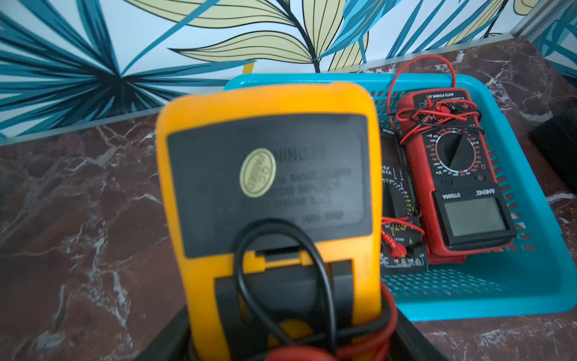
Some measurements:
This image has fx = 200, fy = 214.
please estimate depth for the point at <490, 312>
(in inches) 7.0 in
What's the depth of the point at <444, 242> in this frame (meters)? 0.219 m
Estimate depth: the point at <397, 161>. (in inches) 10.0 in
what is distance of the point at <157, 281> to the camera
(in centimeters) 27.1 cm
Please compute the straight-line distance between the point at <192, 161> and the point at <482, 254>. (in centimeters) 34.7 cm
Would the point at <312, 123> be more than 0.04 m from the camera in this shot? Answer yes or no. yes
